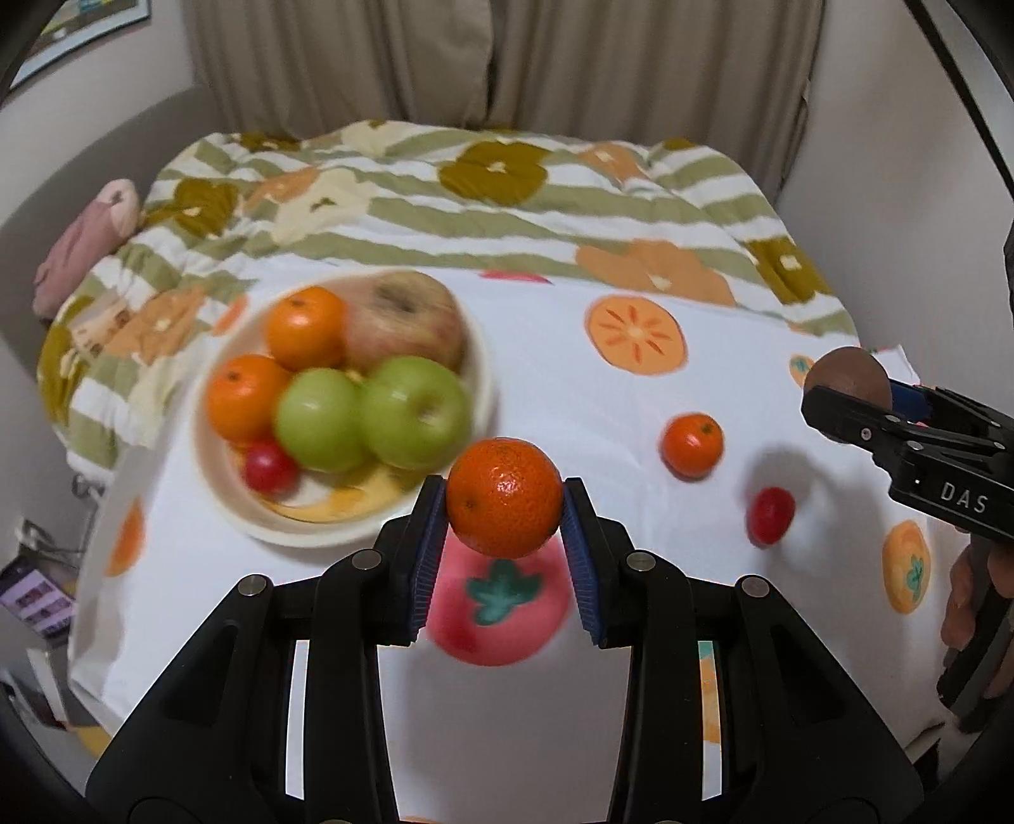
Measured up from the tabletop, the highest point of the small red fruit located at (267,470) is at three centimetres.
